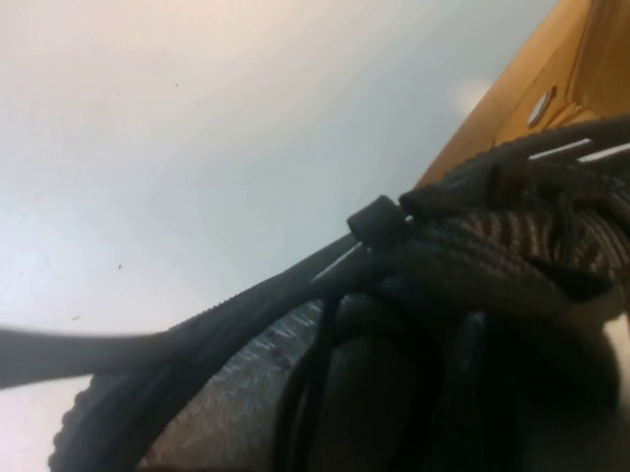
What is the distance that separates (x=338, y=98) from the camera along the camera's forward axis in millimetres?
451

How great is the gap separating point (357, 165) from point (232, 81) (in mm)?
133

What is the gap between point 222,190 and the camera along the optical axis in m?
0.457

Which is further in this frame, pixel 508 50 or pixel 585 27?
pixel 508 50

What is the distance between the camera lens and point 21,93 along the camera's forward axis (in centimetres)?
54.1

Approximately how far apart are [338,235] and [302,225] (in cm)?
2.8

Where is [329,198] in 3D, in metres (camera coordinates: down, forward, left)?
(-0.033, 0.431, -0.017)

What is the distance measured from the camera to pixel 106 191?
0.486 m

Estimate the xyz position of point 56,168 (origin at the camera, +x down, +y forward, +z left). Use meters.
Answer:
(-0.063, 0.507, 0.212)

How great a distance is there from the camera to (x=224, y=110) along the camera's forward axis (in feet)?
1.563

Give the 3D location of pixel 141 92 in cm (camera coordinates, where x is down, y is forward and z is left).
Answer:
(-12.7, 50.4, 14.0)

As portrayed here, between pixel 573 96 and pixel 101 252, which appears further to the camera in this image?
pixel 101 252

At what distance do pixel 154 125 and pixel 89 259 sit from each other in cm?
12.1

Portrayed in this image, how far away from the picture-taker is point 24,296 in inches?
18.92

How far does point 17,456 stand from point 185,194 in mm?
232

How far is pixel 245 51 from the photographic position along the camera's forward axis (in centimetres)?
48.6

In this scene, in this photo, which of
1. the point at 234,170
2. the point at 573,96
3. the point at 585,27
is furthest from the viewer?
the point at 234,170

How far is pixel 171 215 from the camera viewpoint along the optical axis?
0.463 meters

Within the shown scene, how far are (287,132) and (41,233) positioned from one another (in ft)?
0.726

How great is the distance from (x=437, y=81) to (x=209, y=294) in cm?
22.8

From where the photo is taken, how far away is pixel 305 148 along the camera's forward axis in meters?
0.447

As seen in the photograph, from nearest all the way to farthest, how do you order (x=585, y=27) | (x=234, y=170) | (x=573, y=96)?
(x=585, y=27) < (x=573, y=96) < (x=234, y=170)

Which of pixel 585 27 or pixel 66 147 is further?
pixel 66 147
